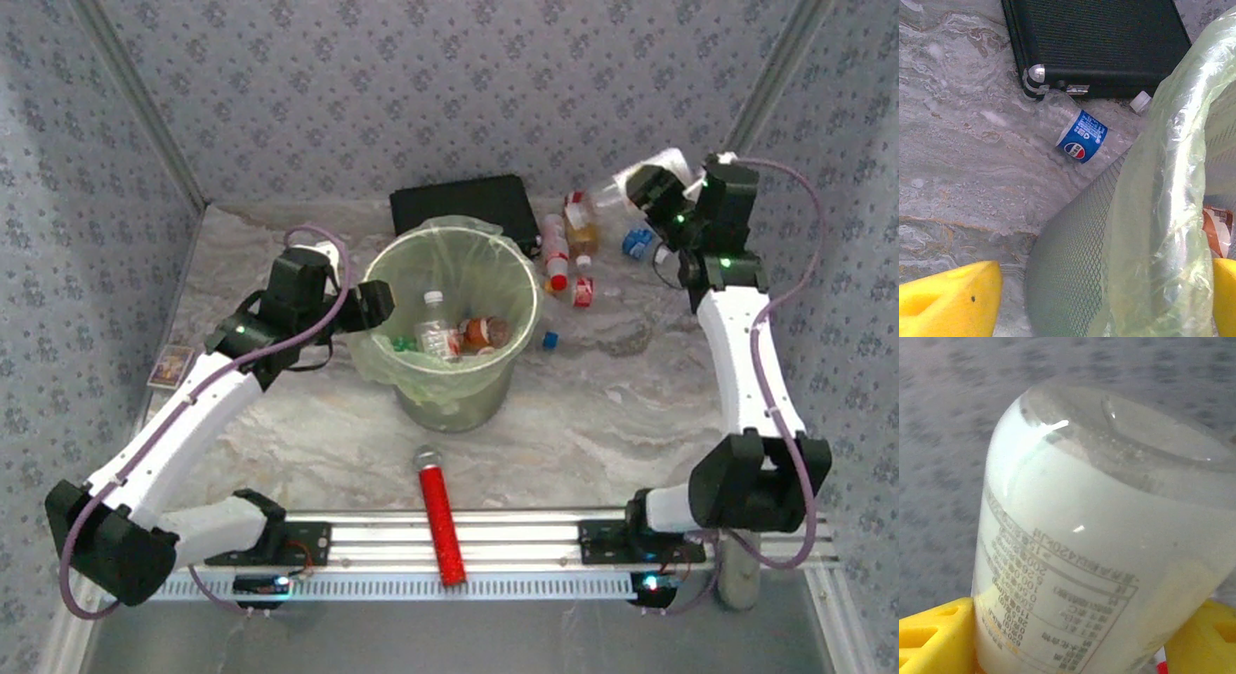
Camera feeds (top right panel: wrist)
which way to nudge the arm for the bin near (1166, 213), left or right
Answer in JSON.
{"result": "right"}

